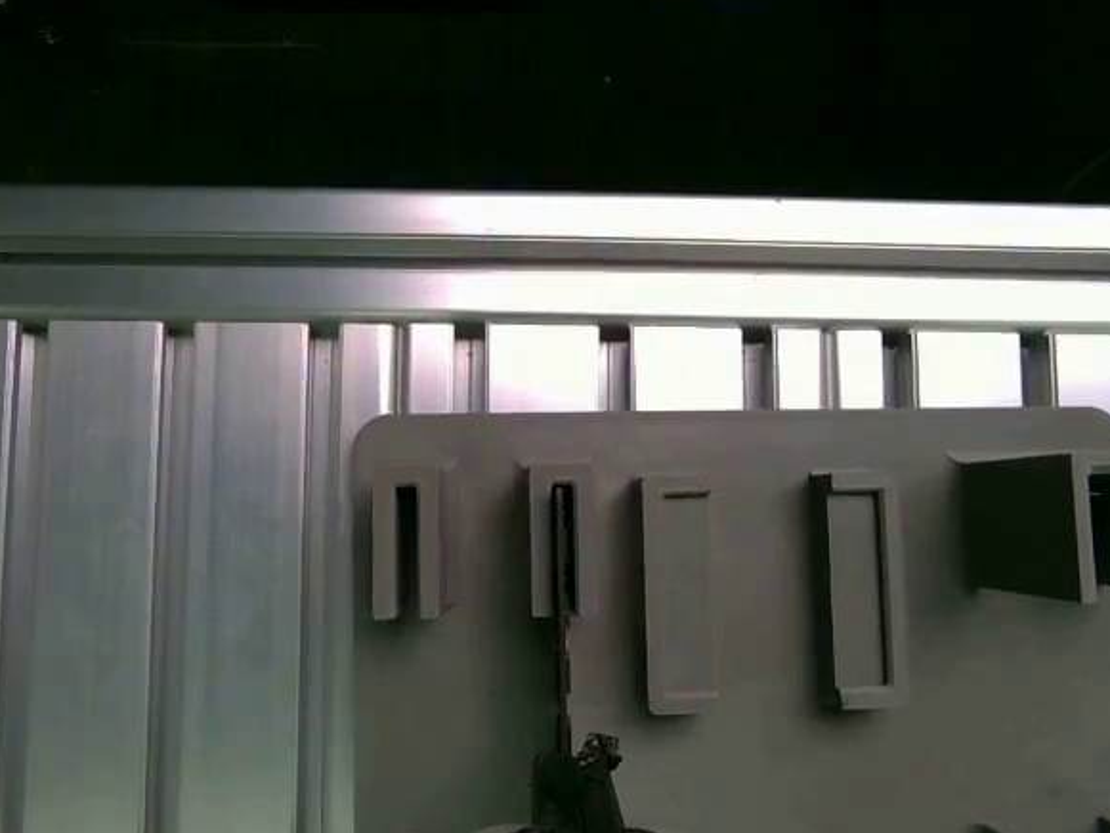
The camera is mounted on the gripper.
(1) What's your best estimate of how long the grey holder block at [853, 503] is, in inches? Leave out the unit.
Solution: 2
